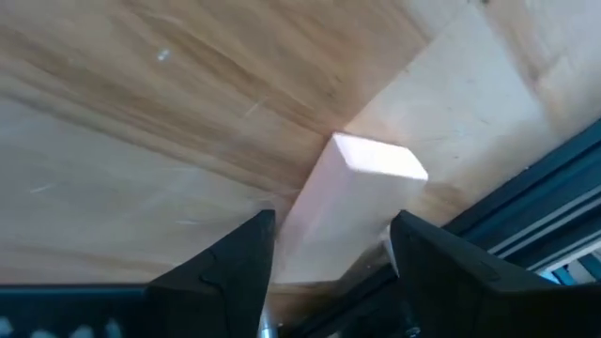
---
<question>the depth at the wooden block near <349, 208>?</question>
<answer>Around 9.3 centimetres.</answer>
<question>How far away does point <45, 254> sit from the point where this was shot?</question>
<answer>Around 9.7 centimetres.</answer>
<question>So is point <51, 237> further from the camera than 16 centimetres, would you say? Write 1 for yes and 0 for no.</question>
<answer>0</answer>
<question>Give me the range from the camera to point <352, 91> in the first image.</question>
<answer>Around 8.5 centimetres.</answer>
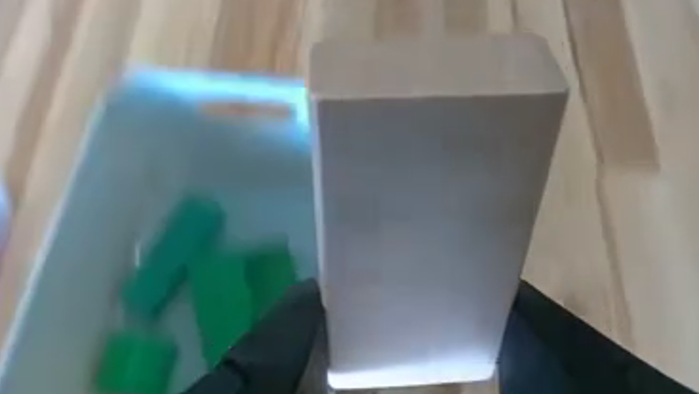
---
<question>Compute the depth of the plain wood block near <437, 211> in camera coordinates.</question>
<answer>Around 8.1 centimetres.</answer>
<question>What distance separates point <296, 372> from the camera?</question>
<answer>Around 7.2 centimetres.</answer>
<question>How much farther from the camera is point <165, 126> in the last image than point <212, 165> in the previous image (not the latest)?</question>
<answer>26.5 centimetres.</answer>
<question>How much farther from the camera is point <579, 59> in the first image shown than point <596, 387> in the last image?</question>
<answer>2.9 centimetres.</answer>
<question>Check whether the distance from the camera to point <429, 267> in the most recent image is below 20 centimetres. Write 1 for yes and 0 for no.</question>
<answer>1</answer>
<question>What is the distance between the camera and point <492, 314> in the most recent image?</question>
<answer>Around 9.5 centimetres.</answer>
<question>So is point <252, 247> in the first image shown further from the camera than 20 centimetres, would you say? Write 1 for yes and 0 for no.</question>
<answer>0</answer>
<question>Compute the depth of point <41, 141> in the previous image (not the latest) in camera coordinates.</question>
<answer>Around 7.2 centimetres.</answer>
